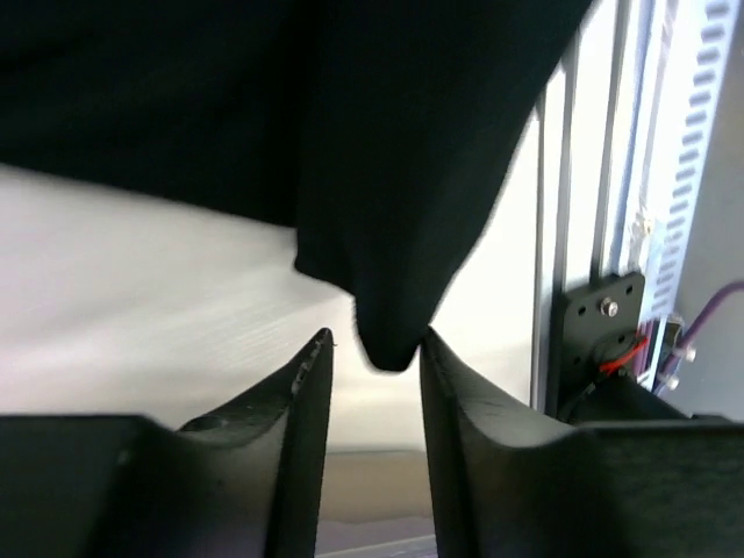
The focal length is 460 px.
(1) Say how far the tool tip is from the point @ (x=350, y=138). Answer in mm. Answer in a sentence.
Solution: The distance from the fingertips to the point @ (x=350, y=138) is 65 millimetres.
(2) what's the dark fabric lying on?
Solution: it's on a white surface.
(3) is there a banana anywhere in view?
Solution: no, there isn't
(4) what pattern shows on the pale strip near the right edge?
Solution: it has a row of evenly spaced dark slots or dashes.
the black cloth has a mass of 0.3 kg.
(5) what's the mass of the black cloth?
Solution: the black cloth has a mass of 0.3 kg.
